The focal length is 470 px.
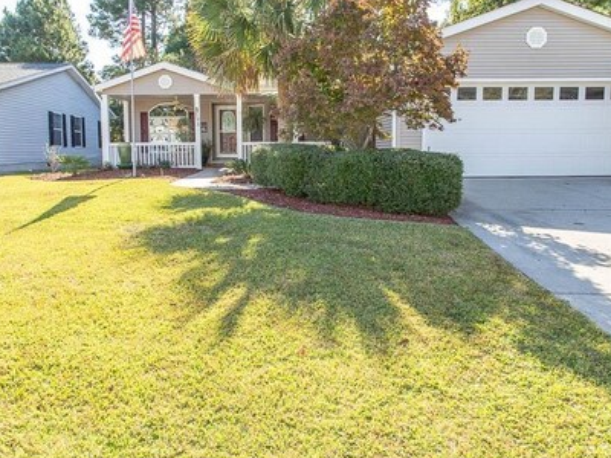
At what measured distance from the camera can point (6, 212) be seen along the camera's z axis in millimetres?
7145

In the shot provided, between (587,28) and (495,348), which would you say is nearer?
(495,348)

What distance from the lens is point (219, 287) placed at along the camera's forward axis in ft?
13.8

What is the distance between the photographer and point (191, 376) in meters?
2.87

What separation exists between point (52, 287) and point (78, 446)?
223 centimetres

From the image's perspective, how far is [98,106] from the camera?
24.2 m

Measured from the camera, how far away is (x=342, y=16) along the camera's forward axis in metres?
7.42

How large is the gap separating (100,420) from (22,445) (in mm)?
349

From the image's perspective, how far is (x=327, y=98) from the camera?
787 cm

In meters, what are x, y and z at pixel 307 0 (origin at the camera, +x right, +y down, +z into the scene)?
(0.04, -4.64, 9.31)

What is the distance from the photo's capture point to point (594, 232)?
6571 millimetres

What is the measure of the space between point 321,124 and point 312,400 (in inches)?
237

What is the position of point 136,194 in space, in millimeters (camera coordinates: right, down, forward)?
(-3209, -664, 8845)

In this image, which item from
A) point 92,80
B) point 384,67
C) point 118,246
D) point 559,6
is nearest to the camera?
point 118,246

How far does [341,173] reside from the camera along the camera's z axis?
25.5ft

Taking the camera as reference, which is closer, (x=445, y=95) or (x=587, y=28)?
(x=445, y=95)

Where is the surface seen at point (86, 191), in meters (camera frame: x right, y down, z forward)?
(-4.50, -0.78, 9.50)

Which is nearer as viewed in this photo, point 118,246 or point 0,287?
point 0,287

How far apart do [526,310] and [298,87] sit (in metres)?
5.26

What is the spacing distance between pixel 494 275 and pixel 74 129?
2091 cm

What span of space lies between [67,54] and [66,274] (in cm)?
3291

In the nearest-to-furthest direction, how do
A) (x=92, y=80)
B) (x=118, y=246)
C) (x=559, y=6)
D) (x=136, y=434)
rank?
(x=136, y=434), (x=118, y=246), (x=559, y=6), (x=92, y=80)

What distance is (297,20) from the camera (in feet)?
30.9
